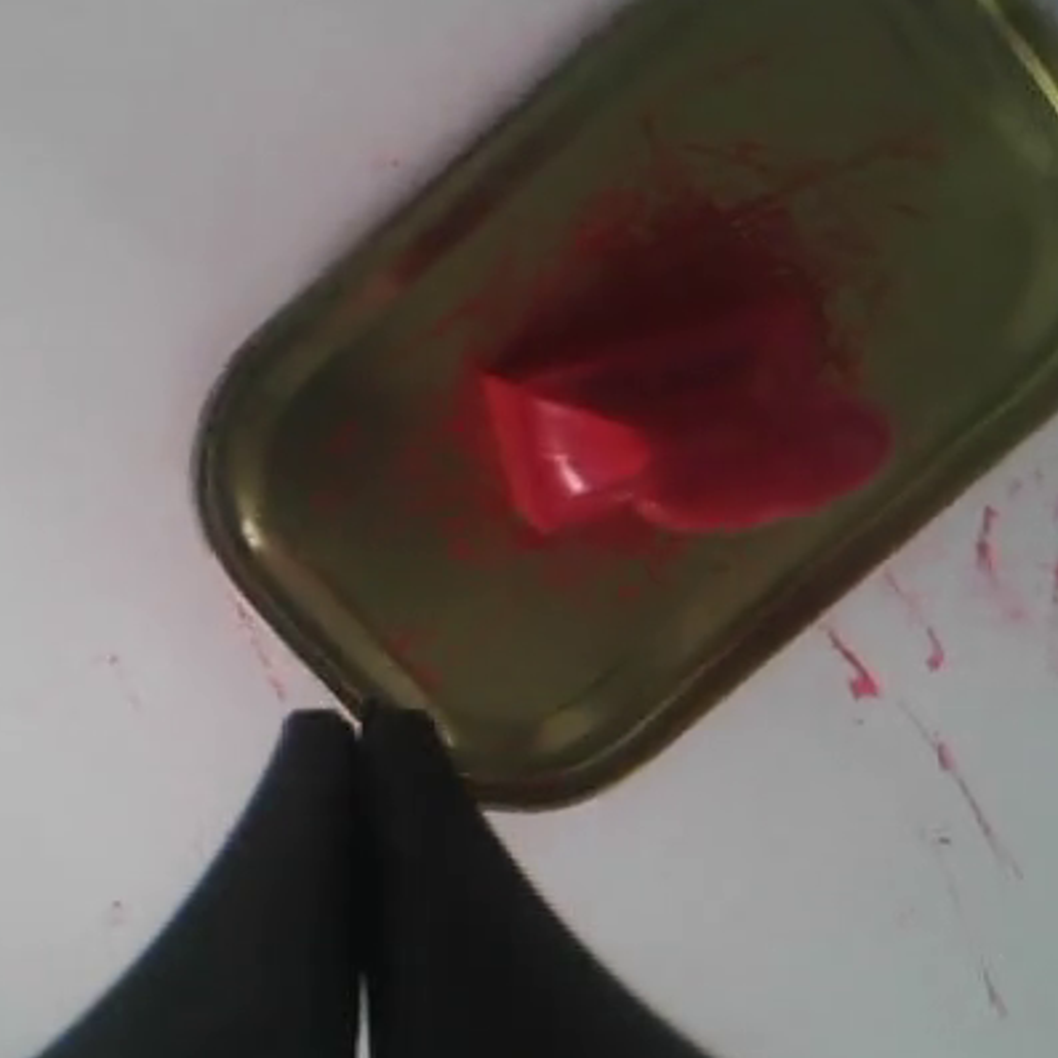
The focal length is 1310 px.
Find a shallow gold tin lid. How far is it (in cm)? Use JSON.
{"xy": [848, 62], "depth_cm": 18.9}
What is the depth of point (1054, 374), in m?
0.20
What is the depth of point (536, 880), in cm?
20.6
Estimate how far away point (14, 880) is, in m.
0.20
